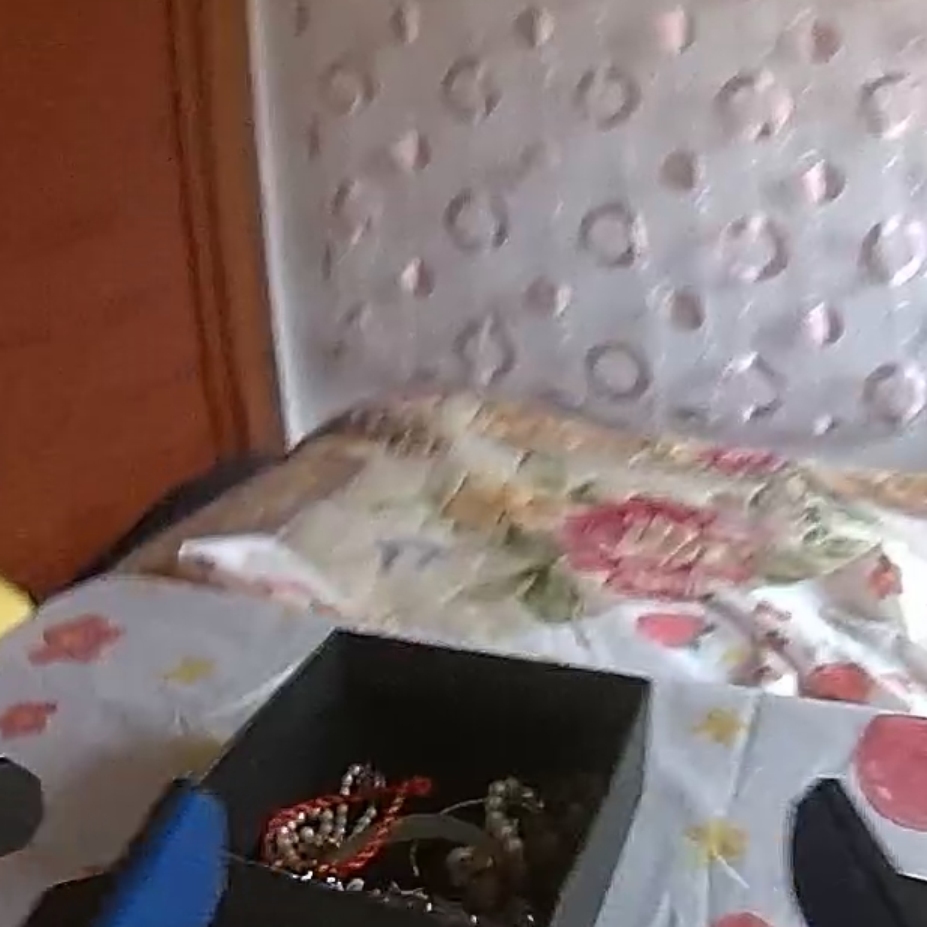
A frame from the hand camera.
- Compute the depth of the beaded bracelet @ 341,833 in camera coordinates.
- 33.1 cm
